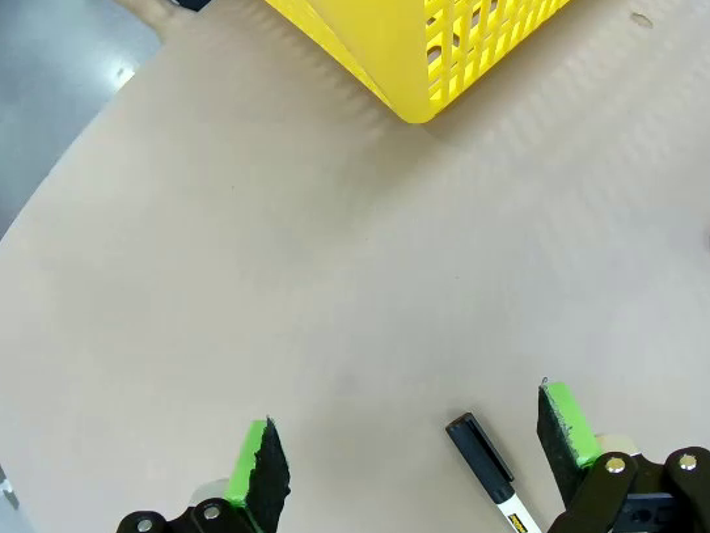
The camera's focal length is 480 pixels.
closer: the point at <21, 100> or the point at <415, 300>: The point at <415, 300>.
closer: the point at <98, 371> or the point at <375, 438>: The point at <375, 438>.
the point at <400, 392> depth: 243 mm.
the point at <508, 24> distance to camera: 214 mm.
estimated depth of the point at <342, 393>: 250 mm.
the point at <508, 24> distance from the point at <375, 438>: 230 mm.
